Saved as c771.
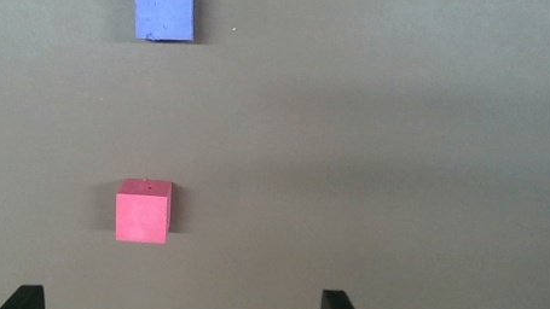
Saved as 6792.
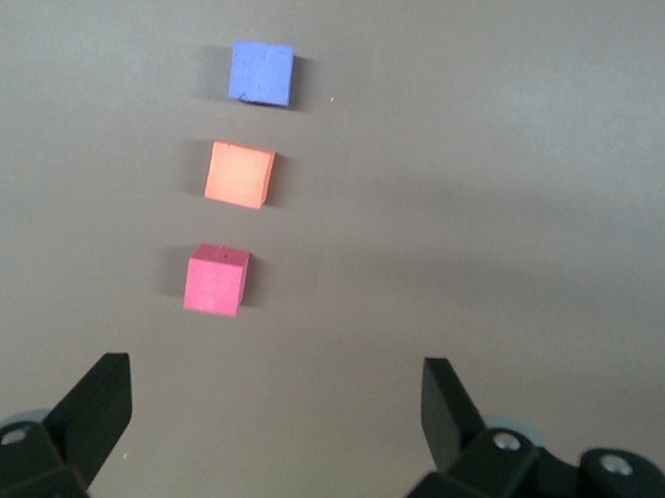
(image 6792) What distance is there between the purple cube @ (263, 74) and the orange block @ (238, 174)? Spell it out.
Eleven centimetres

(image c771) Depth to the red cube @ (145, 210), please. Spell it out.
Fifty-five centimetres

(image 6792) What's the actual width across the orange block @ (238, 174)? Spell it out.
Seven centimetres

